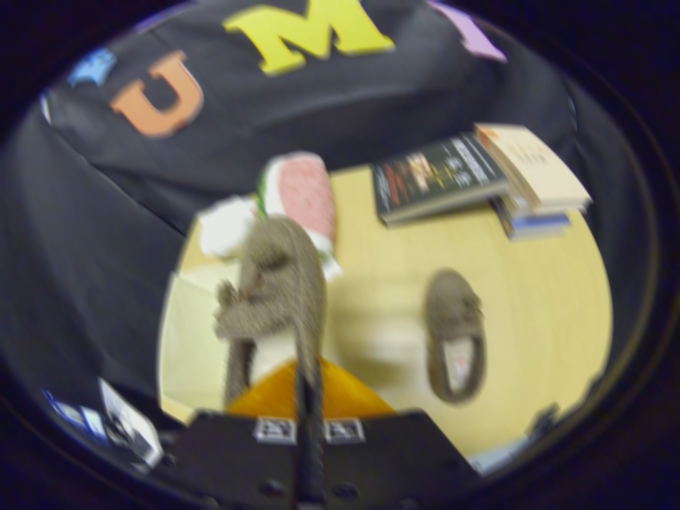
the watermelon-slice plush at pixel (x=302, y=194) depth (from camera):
0.41 metres.
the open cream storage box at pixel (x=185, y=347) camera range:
0.31 metres.
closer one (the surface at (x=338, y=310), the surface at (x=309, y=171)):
The surface at (x=338, y=310).
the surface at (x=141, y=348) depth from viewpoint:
0.65 metres.
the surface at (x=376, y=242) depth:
0.45 metres.
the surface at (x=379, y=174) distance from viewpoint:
0.48 metres.
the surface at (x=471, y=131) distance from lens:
0.53 metres.
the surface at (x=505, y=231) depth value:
0.36 metres.
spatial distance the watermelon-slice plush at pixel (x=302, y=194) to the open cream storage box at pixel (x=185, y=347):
0.39 metres.
